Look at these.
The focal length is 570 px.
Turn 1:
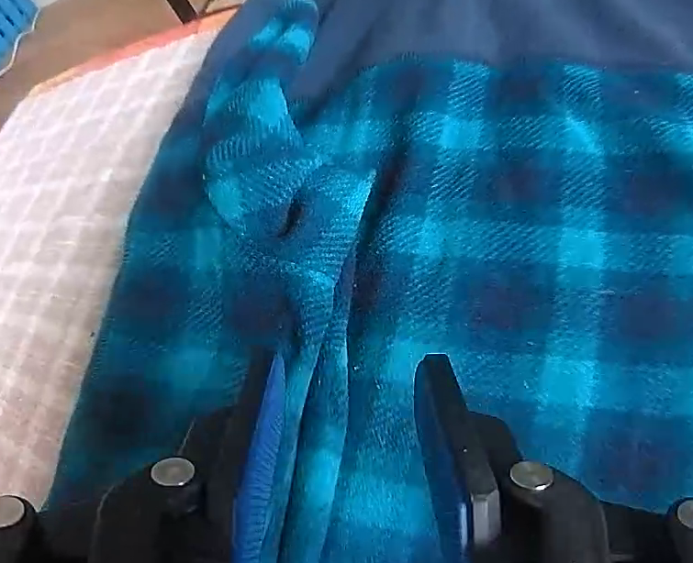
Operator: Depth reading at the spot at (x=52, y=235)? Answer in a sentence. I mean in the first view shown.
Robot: From the lens, the spot at (x=52, y=235) is about 37.3 cm away.
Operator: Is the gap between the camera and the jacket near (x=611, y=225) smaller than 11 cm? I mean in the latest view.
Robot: no
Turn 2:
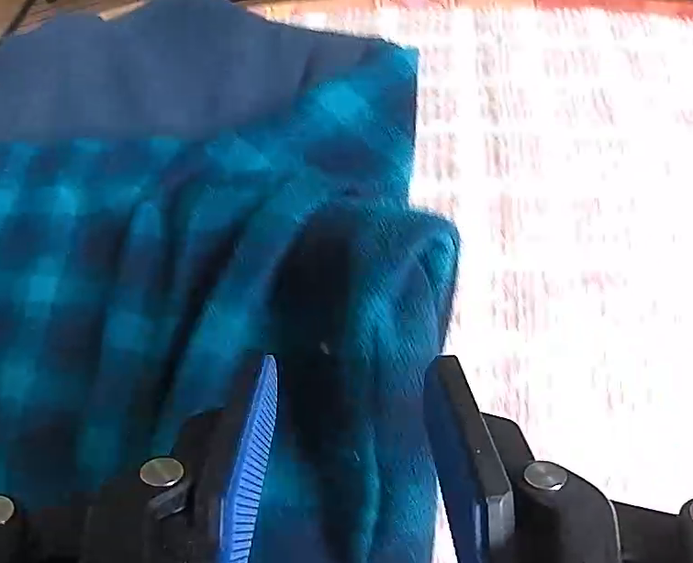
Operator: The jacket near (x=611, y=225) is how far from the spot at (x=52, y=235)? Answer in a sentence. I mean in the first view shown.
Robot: distance from the spot at (x=52, y=235) to the jacket near (x=611, y=225) is roughly 36.0 cm
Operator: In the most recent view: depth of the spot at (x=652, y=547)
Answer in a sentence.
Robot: The spot at (x=652, y=547) lies at roughly 6.9 cm from the camera.
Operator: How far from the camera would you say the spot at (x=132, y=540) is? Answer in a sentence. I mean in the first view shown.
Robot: From where the picture was taken, the spot at (x=132, y=540) is about 6.5 cm away.
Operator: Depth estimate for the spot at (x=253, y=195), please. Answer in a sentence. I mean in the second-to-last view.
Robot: The estimated depth of the spot at (x=253, y=195) from the camera is 22.8 cm.
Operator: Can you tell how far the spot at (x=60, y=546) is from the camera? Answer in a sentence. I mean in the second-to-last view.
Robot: The range from the camera to the spot at (x=60, y=546) is 7.0 cm.
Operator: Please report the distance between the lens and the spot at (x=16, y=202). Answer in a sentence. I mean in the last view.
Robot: The camera sees the spot at (x=16, y=202) at a depth of 29.0 cm.
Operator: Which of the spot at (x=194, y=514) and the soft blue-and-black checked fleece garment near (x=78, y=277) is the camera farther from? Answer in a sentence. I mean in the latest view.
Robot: Of the spot at (x=194, y=514) and the soft blue-and-black checked fleece garment near (x=78, y=277), the one sitting further away is the soft blue-and-black checked fleece garment near (x=78, y=277).
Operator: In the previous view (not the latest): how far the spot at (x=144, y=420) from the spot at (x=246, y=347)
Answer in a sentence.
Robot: The 3D distance between the spot at (x=144, y=420) and the spot at (x=246, y=347) comes to 5.7 cm.
